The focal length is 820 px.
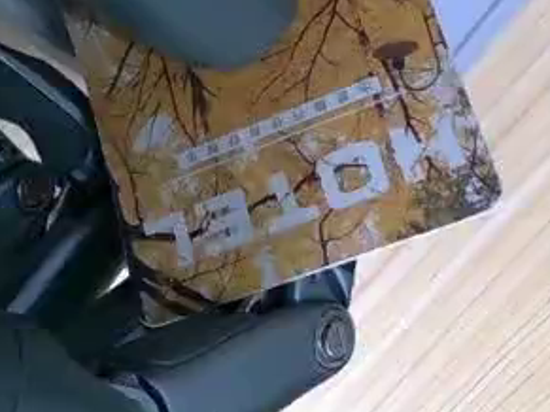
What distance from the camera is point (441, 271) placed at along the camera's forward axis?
0.844 feet

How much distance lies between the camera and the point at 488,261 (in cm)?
25.9

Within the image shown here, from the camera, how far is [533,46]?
0.741 feet

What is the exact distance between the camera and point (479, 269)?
0.853 ft

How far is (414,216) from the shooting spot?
4.91 inches

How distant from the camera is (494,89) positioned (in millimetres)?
230

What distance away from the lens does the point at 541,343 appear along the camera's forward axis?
28.0cm
